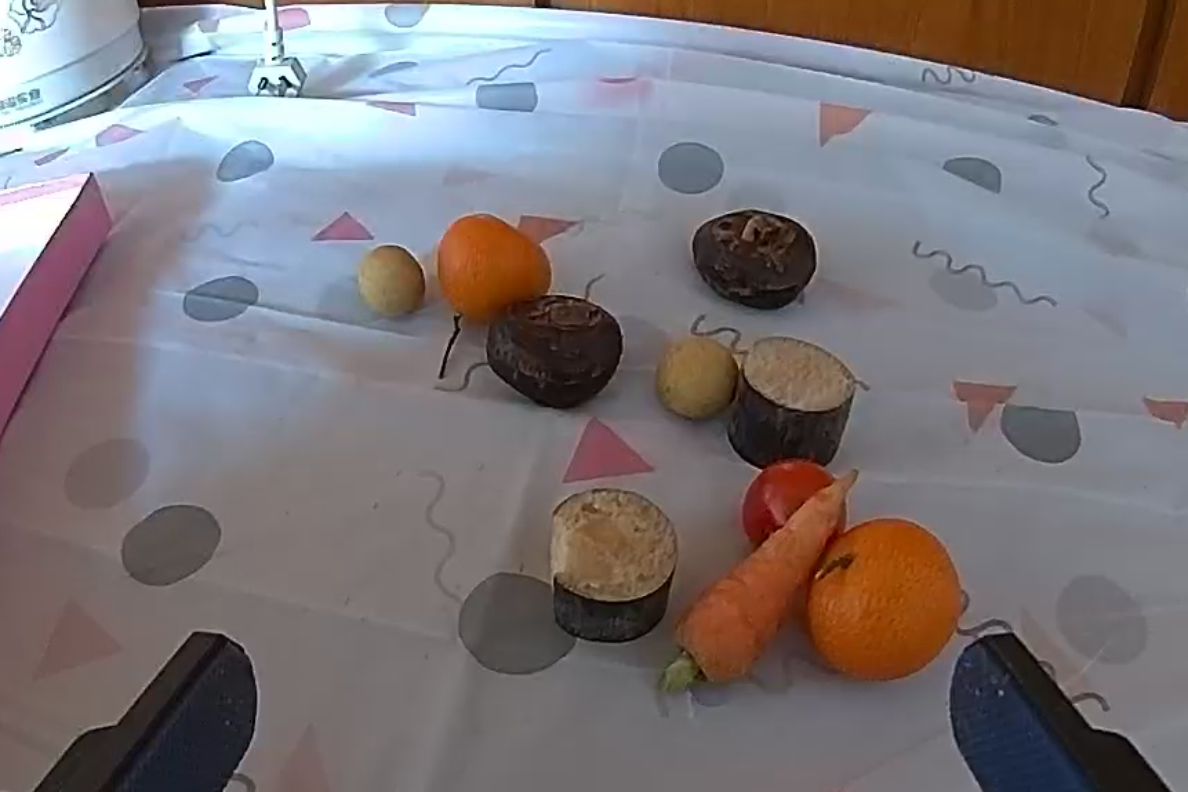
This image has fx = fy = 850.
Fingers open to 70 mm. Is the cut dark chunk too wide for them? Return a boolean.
false
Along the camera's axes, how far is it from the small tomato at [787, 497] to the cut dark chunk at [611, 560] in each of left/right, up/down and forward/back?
46 mm to the left, 12 mm down and 20 mm back
